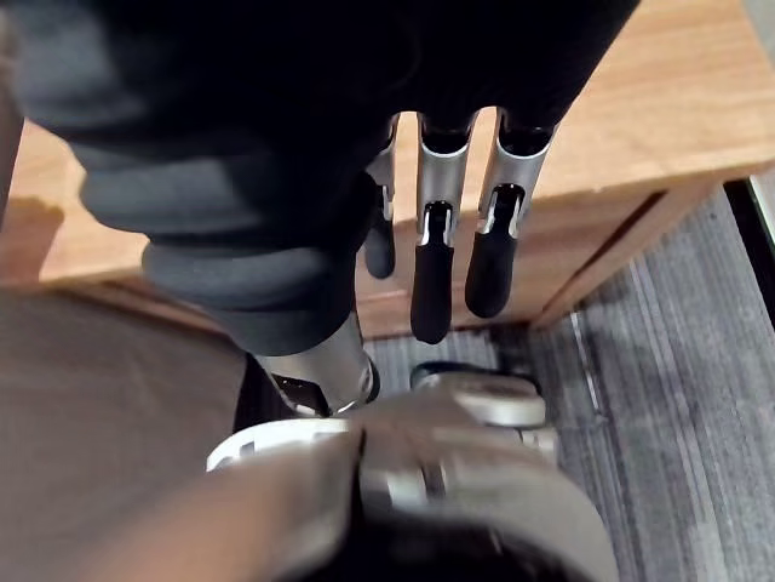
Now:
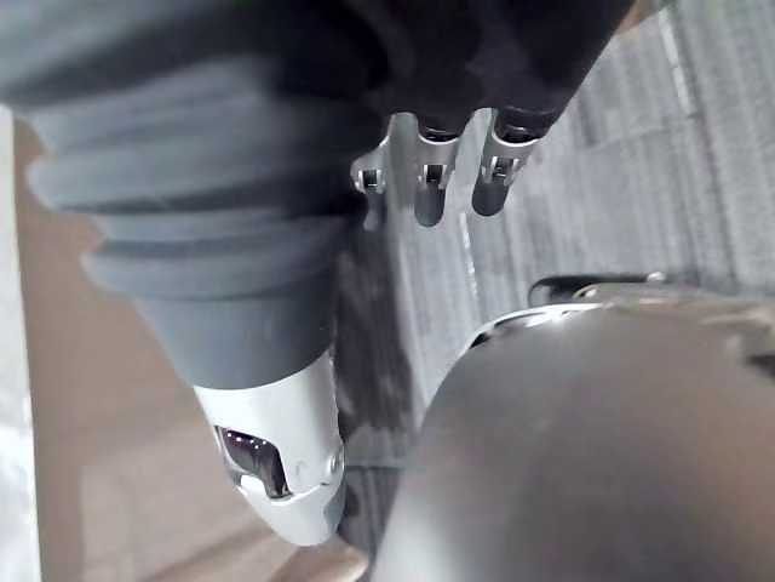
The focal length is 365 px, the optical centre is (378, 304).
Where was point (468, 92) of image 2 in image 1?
on the gripper
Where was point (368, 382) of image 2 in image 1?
out of view
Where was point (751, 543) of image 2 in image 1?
out of view
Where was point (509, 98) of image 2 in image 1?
on the gripper
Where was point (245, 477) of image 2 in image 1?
moved
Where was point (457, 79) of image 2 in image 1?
on the gripper
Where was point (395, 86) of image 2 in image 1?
on the gripper
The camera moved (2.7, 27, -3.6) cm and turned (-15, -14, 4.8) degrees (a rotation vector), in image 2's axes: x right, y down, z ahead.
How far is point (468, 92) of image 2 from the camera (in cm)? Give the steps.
Same point in image 1: it moves with the camera, so can't triangulate
Estimated depth ≈ 7.3 cm
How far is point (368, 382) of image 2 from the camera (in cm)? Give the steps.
Same point in image 1: out of view, so can't triangulate
Estimated depth ≈ 69.4 cm
